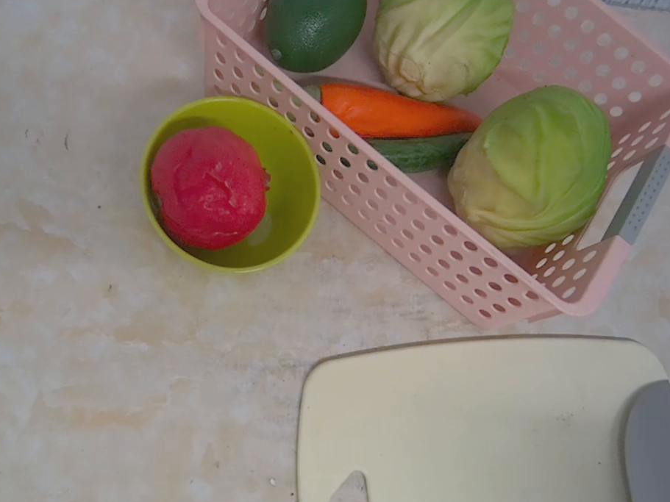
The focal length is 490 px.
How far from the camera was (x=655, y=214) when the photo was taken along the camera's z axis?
0.469 metres

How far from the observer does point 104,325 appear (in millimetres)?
289

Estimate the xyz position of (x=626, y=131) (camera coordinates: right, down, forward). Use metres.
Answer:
(0.207, -0.080, 0.431)

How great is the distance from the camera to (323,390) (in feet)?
1.062

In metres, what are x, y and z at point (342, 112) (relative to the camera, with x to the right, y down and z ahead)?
(0.002, -0.088, 0.360)

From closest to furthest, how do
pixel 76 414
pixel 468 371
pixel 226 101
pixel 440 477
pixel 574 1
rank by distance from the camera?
1. pixel 76 414
2. pixel 226 101
3. pixel 440 477
4. pixel 468 371
5. pixel 574 1

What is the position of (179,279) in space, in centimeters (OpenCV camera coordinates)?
(-10.4, 1.8, 31.5)

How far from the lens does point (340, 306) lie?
348 millimetres

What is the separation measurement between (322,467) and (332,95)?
0.233 metres

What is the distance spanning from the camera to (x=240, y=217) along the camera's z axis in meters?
0.286

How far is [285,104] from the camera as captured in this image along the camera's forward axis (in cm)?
30.9

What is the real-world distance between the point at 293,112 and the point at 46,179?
0.171 m

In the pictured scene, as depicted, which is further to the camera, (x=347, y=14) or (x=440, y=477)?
(x=347, y=14)

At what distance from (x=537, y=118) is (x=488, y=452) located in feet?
0.655

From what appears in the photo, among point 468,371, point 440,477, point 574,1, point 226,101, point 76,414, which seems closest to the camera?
point 76,414

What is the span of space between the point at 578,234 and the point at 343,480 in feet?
0.725

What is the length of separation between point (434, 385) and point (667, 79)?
0.252 metres

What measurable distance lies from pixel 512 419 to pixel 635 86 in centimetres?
23.7

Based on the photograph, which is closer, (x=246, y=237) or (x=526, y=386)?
(x=246, y=237)

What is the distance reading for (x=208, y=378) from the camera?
0.987ft

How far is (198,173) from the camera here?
27.2 centimetres

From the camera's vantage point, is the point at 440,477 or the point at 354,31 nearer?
the point at 440,477

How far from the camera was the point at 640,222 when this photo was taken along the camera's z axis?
1.142ft
